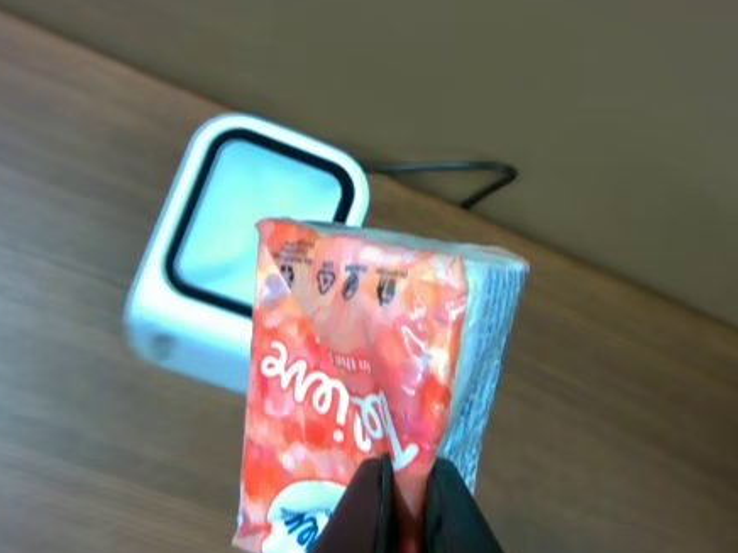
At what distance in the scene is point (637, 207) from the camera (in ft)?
1.079

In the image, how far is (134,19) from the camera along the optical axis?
1.128 ft

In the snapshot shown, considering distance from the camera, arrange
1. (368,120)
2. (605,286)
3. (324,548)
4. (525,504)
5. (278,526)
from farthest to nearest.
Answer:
1. (605,286)
2. (368,120)
3. (525,504)
4. (278,526)
5. (324,548)

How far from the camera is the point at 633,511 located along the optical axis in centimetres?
33.0

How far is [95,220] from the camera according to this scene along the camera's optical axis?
1.089ft

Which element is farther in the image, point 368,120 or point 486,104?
point 368,120

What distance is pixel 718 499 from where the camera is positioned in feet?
1.129

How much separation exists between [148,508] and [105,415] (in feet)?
0.172

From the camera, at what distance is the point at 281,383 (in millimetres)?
104

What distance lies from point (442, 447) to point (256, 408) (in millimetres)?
40

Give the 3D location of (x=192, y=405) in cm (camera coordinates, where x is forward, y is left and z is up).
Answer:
(30.3, 9.5, -7.0)

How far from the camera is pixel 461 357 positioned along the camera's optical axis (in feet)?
0.278

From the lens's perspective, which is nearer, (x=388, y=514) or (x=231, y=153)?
(x=388, y=514)

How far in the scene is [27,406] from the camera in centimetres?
28.7

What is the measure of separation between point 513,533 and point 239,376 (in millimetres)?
181

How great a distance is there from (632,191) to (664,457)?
7.02 inches

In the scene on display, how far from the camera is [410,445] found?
8.5cm

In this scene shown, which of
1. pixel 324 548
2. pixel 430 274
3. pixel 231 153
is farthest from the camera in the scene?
pixel 231 153

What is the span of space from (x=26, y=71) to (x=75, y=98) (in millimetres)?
34

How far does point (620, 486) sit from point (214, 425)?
0.821 ft

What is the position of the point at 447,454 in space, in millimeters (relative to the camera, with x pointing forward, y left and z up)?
(90, -13, -30)

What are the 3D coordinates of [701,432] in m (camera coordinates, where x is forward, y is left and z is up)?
(0.361, -0.231, -0.108)

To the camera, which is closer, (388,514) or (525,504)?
(388,514)
